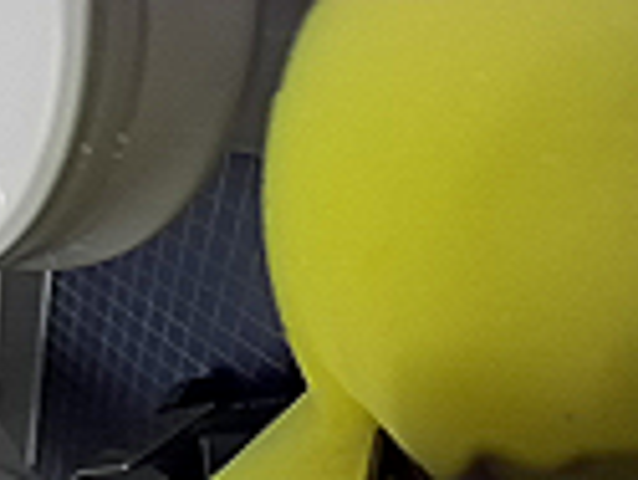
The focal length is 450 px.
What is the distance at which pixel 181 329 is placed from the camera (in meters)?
0.85

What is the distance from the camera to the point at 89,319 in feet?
3.29

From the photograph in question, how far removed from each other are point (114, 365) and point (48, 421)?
380 mm

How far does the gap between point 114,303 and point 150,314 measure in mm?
108

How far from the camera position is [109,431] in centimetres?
104.1

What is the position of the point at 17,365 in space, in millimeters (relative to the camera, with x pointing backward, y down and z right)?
(-1070, 291, -697)

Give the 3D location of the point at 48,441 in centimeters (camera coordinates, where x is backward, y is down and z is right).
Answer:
(-120.4, 53.1, -70.9)

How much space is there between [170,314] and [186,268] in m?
0.11

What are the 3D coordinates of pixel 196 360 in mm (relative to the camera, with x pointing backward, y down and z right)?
(-846, 225, -227)

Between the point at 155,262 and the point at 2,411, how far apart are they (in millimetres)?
615

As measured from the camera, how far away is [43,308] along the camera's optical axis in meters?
1.06

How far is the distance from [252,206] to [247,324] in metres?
0.20

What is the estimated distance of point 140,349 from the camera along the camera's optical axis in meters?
0.93

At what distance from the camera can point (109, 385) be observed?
39.67 inches

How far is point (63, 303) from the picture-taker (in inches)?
40.99

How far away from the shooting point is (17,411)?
1.12 m

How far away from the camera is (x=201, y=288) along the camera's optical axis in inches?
31.48
